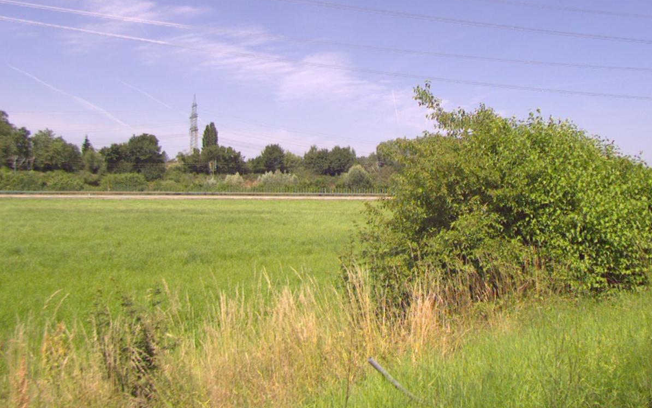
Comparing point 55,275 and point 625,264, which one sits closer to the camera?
point 625,264

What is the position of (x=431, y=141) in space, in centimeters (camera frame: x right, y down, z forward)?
(188, -105, 956)

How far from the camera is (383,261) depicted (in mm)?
8236

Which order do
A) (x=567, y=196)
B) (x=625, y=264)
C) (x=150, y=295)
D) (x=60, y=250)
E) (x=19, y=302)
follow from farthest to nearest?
(x=60, y=250), (x=150, y=295), (x=19, y=302), (x=625, y=264), (x=567, y=196)

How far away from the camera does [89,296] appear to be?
13971 millimetres

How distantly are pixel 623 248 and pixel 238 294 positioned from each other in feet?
29.4

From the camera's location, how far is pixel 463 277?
7760mm

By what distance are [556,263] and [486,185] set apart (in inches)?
64.2

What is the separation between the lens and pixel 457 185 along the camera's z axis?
28.6ft

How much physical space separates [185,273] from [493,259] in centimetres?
1210

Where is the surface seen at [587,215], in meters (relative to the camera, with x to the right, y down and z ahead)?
(4.68, 0.19, 9.64)

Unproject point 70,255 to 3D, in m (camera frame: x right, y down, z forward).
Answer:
(-9.31, 1.80, 19.98)

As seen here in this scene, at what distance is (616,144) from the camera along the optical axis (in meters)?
11.7

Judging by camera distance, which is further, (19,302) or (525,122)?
(19,302)

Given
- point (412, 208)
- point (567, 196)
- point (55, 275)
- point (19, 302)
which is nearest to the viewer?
point (412, 208)

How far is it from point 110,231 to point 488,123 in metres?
26.5

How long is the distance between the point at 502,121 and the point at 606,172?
235 cm

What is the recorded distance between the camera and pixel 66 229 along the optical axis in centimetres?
3041

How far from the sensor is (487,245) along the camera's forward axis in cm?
782

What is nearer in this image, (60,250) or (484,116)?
(484,116)

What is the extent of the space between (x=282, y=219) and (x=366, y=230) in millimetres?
36536

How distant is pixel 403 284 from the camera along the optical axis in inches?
367

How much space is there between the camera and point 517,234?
8991 mm
